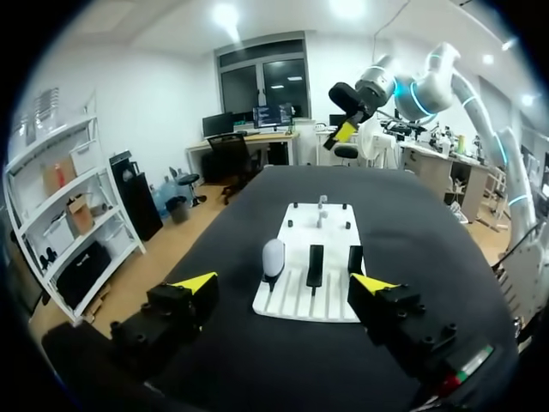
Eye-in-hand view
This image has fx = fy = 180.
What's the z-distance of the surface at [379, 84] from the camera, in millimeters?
Approximately 312 mm.

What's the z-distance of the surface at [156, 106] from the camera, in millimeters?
Approximately 1678 mm.

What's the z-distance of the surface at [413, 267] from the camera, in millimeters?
Approximately 238 mm.

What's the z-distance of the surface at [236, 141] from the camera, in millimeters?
Approximately 1787 mm.

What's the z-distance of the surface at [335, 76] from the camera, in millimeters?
Approximately 2119 mm.

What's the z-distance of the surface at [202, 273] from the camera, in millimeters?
Approximately 279 mm.

